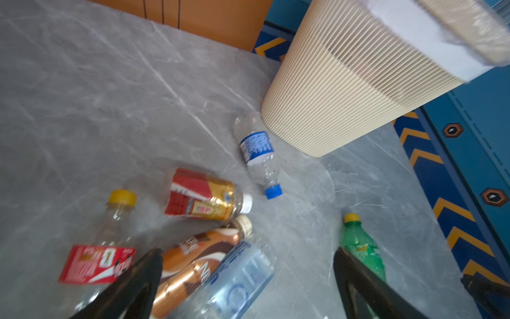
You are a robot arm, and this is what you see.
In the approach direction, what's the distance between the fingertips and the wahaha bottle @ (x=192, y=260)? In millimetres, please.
78 mm
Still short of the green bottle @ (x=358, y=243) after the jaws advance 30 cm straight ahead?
nope
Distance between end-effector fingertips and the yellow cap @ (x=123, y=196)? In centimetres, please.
20.6 cm
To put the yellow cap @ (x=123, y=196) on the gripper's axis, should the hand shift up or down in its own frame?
down
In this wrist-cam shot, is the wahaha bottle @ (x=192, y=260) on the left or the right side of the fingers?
left
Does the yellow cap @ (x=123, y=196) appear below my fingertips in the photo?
nope
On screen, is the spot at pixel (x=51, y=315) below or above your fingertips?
below
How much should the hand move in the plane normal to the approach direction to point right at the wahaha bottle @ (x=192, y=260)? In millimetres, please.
left by 65 mm, then down by 112 mm
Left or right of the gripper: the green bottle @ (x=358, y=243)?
right
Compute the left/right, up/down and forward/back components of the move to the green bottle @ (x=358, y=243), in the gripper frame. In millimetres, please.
right by 208 mm, then down by 196 mm, then forward by 166 mm
